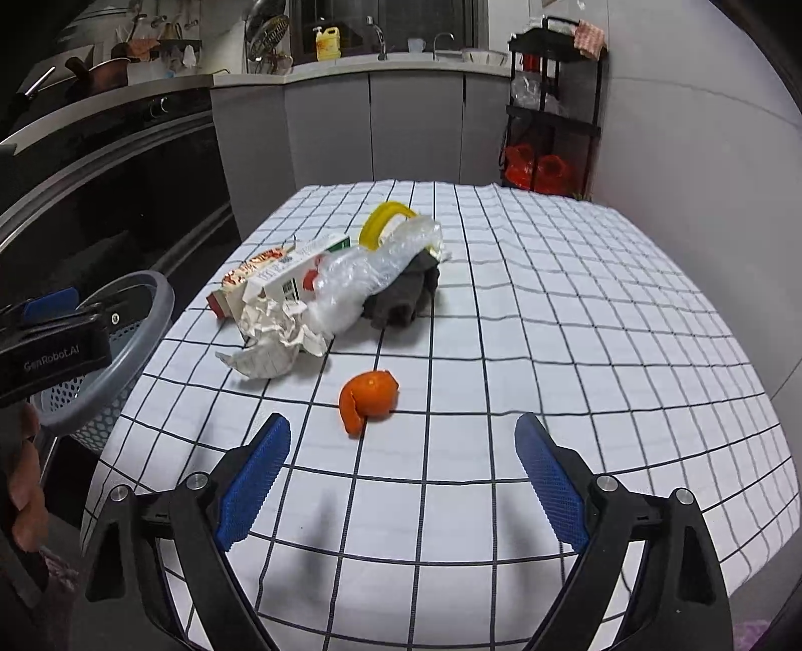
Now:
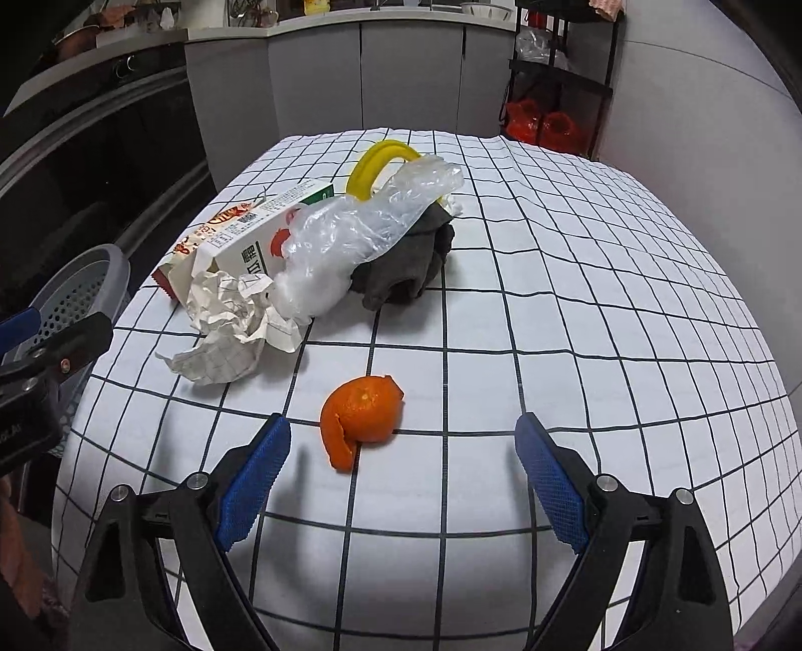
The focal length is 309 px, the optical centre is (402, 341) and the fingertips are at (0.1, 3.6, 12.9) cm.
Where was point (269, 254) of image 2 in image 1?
[302, 288]
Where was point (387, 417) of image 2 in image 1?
[386, 399]
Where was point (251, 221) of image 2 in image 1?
[289, 262]
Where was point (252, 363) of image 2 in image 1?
[289, 364]
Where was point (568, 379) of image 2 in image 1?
[526, 379]
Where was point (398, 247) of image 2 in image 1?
[395, 284]
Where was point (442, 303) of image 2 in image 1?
[431, 326]
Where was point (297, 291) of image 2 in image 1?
[324, 315]
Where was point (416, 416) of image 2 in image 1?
[407, 401]
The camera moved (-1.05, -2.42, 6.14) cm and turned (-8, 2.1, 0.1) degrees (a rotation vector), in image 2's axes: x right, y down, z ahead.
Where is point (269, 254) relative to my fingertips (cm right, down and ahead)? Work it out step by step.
Match in image 1: (302, 288)
Lens distortion: too large to triangulate
Estimated depth: about 17.4 cm
Right of the camera: about -8.3 cm
Down from the camera: about -5.4 cm
From the fingertips = (right, down, depth) - fingertips = (-8.3, -5.4, 17.4) - (0.1, 3.6, 12.9) = (-8.4, -9.0, 4.5) cm
Would closing now pinch that exact spot? no
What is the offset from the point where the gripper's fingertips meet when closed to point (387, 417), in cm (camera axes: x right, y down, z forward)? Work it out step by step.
Match in image 1: (386, 399)
Lens distortion: small
Corrected for the turn = (386, 399) rotated by (8, -2.1, -0.1) degrees = (375, 355)
Shift in y = 355 - 417 = -62 px
Pixels from centre = 355 - 341 = 14 px
Depth = (focal length * move down - pixels from centre * move ahead) / shift = (309 * (-2.42) - 14 * 6.14) / (-62) = (-747.78 - 85.96) / (-62) = -833.74 / (-62) = 13.4 cm
Right of the camera = (x - centre x) * depth / focal length = (387 - 402) * 13.4 / 309 = -0.7 cm
Down from the camera = (y - centre y) * depth / focal length = (417 - 341) * 13.4 / 309 = 3.3 cm
From the fingertips = (right, down, depth) - fingertips = (-0.7, 3.3, 13.4) - (0.1, 3.6, 12.9) = (-0.8, -0.3, 0.5) cm
Would closing now pinch that exact spot? maybe
